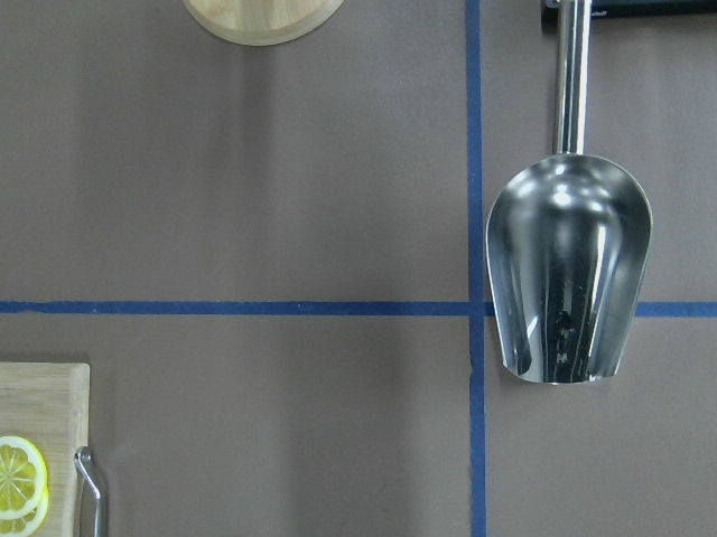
I want to know how far the spot at pixel 154,386 is from the spot at pixel 383,256. In cm, please. Just the number.
19.8
I want to know how far the spot at pixel 673,424 is from the spot at pixel 354,323. In cm, please. Just the number.
22.0
I want to know how far the spot at pixel 133,199 is from the spot at pixel 2,113. In cm, please. Just the number.
14.3
Tell me the distance between the camera and the spot at pixel 383,256. In cm, please. Just the number.
37.2
Which is the more faraway one, the spot at pixel 673,424 or the spot at pixel 133,199?
spot at pixel 133,199
